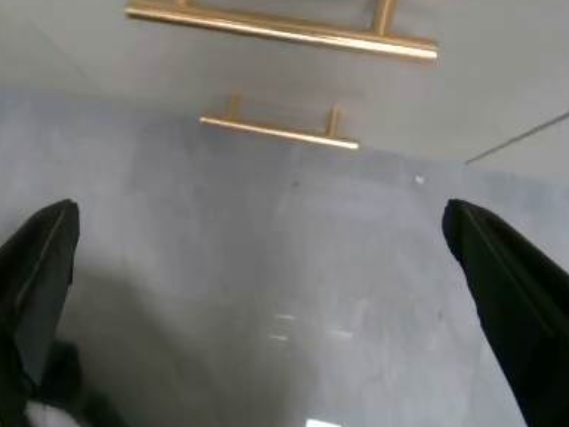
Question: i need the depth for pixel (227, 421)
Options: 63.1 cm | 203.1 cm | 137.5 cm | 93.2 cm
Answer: 63.1 cm

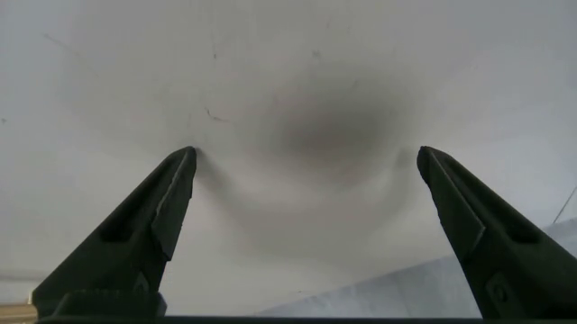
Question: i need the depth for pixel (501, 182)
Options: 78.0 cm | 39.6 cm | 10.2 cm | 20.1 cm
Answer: 20.1 cm

